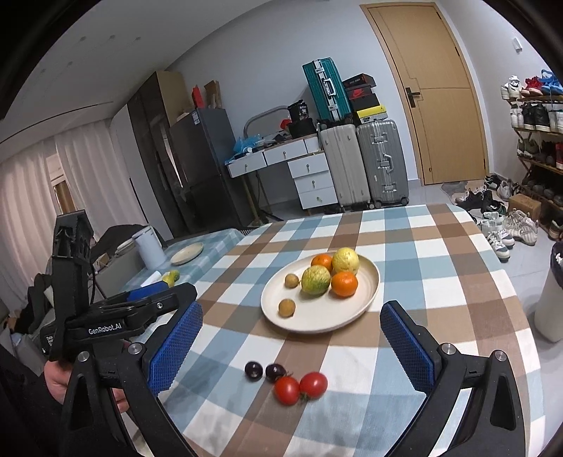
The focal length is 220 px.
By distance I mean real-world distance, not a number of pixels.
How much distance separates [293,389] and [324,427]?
0.188 feet

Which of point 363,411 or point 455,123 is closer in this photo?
point 363,411

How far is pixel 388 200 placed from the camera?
1.709 m

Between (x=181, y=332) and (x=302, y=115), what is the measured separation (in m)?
1.946

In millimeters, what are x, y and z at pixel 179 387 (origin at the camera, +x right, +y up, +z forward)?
(-171, -220, 241)

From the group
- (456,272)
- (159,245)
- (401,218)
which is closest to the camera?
(456,272)

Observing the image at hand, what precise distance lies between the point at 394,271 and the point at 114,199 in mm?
3730

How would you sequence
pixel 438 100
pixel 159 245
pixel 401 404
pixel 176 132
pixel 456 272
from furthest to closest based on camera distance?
pixel 176 132
pixel 438 100
pixel 159 245
pixel 456 272
pixel 401 404

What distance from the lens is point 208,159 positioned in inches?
79.70

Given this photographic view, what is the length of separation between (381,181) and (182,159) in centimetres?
213.1

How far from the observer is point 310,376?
0.201 m

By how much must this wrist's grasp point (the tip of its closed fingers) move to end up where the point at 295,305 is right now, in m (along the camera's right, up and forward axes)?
(0.005, -0.067, 0.222)

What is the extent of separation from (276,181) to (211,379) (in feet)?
7.779

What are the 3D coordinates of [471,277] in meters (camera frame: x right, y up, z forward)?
(0.291, -0.056, 0.257)

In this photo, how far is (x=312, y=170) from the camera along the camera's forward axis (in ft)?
6.010

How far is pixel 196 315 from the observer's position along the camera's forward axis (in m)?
0.103

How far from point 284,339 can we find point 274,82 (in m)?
2.496

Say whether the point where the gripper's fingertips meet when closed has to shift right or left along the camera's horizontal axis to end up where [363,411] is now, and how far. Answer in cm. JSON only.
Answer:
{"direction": "right", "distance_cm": 7.3}

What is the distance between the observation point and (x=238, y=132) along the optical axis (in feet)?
7.552

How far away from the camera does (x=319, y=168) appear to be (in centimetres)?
180.2

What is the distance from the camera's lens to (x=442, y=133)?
1628 millimetres

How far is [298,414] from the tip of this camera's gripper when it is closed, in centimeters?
16.0

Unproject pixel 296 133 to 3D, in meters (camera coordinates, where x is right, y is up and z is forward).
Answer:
(0.039, 0.995, 1.770)

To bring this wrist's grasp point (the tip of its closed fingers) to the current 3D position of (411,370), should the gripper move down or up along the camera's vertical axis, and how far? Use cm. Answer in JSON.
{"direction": "down", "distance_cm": 1.7}

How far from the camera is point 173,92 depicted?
196.0 cm

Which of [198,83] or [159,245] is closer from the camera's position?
[159,245]

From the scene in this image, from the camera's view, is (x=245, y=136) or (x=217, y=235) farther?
(x=245, y=136)
